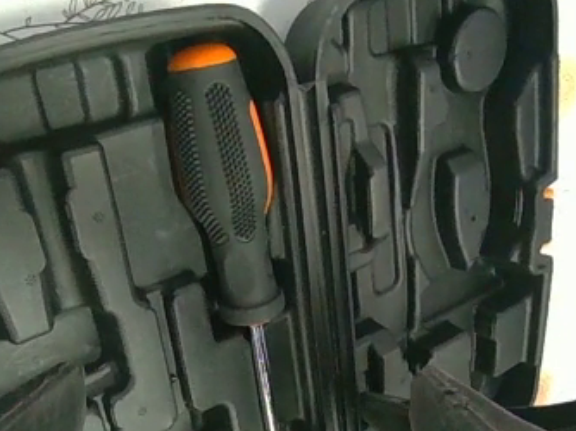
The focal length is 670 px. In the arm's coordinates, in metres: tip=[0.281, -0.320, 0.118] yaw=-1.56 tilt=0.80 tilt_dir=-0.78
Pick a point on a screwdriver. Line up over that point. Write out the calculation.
Screwdriver: pixel (219, 154)
Going straight down, the gripper lands at: (93, 280)
Offset right in the picture ≈ 0.040 m
Offset up in the picture ≈ 0.038 m
Picture right, in the arm's axes = (cos(yaw), sin(yaw)) = (cos(-1.56), sin(-1.56)) = (0.011, -1.000)
Picture up, in the arm's axes = (-sin(yaw), cos(yaw)) = (1.000, 0.011)
Move = offset right · picture right + offset up · picture up = 0.040 · (0.011, -1.000) + 0.038 · (1.000, 0.011) = (0.038, -0.040) m
Target = tip + move = (0.281, -0.320) + (0.038, -0.040) = (0.319, -0.360) m
Length of the move = √(0.038² + (-0.040)²) = 0.055 m
Lined up to begin with (within 0.02 m)? 0.055 ≥ 0.02, so no
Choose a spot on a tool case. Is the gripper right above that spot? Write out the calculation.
Tool case: pixel (21, 237)
Going straight down, the gripper lands at: (93, 280)
Offset right in the picture ≈ -0.021 m
Offset up in the picture ≈ 0.017 m
Picture right, in the arm's axes = (cos(yaw), sin(yaw)) = (cos(-1.56), sin(-1.56)) = (0.011, -1.000)
Picture up, in the arm's axes = (-sin(yaw), cos(yaw)) = (1.000, 0.011)
Move = offset right · picture right + offset up · picture up = -0.021 · (0.011, -1.000) + 0.017 · (1.000, 0.011) = (0.017, 0.021) m
Target = tip + move = (0.281, -0.320) + (0.017, 0.021) = (0.298, -0.299) m
Length of the move = √(0.017² + 0.021²) = 0.027 m
Lined up (within 0.02 m)? 0.027 ≥ 0.02, so no
